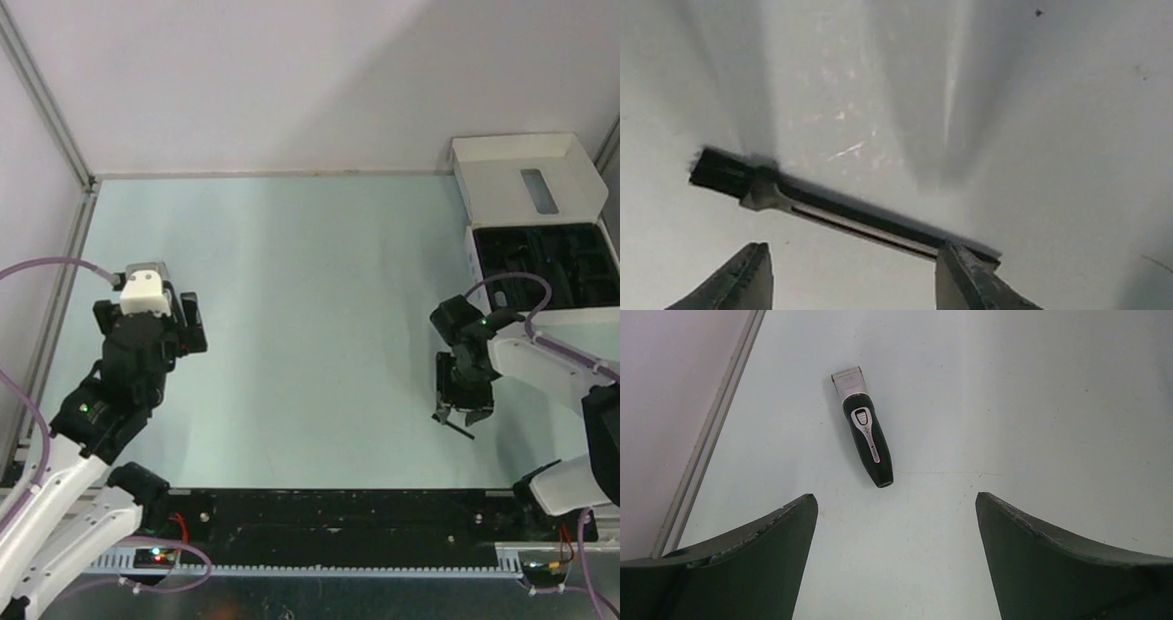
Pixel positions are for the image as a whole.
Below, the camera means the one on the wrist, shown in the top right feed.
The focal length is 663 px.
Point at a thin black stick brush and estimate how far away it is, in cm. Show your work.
Position in the image: (845, 212)
Endpoints: (694, 165), (997, 250)
Size in pixels = √((997 − 694)² + (250 − 165)²) = 315 px
Physical size ≈ 7.8 cm
Distance from the camera = focal length × physical size / size in pixels = 663 × 7.8 / 315 = 16.4 cm
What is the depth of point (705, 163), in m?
0.146
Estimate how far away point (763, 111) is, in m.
0.135
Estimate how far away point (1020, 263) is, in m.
0.172
